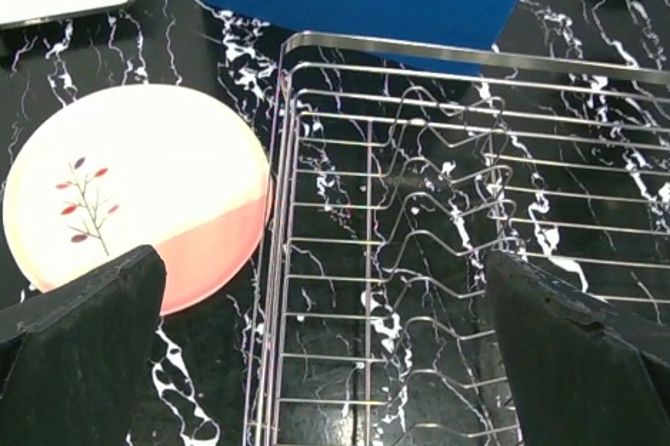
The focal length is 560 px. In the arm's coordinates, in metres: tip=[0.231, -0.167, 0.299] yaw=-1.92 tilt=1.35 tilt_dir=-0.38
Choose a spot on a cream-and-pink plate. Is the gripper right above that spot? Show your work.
Cream-and-pink plate: pixel (142, 163)
Spot straight below the gripper: (280, 399)
Error right in the picture: about -0.125 m
Error up in the picture: about 0.185 m
Picture right, in the arm's axes = (cos(yaw), sin(yaw)) = (cos(-1.92), sin(-1.92)) = (-0.342, -0.940)
Picture up, in the arm's axes = (-sin(yaw), cos(yaw)) = (0.940, -0.342)
Move = error right * picture right + error up * picture up = -0.125 * (-0.342, -0.940) + 0.185 * (0.940, -0.342) = (0.217, 0.054) m
New position = tip + move = (0.231, -0.167) + (0.217, 0.054) = (0.448, -0.113) m
Length of the move = sqrt(0.217^2 + 0.054^2) = 0.224 m
Lined up (within 0.02 m)? 0.224 >= 0.02, so no
